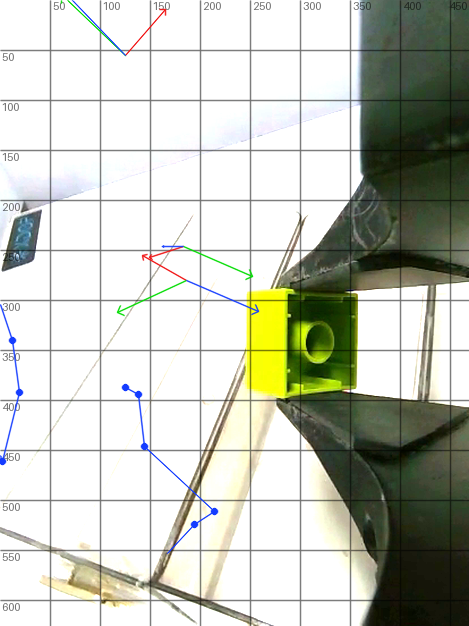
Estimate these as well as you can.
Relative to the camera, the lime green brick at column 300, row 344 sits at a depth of 13.0 centimetres.
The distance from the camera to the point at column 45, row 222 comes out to 48.3 centimetres.
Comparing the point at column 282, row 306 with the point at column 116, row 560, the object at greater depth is the point at column 116, row 560.
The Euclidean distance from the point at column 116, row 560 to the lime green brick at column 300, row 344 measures 16.1 centimetres.
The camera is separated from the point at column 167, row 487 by 23.7 centimetres.
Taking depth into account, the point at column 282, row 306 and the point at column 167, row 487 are 15.4 centimetres apart.
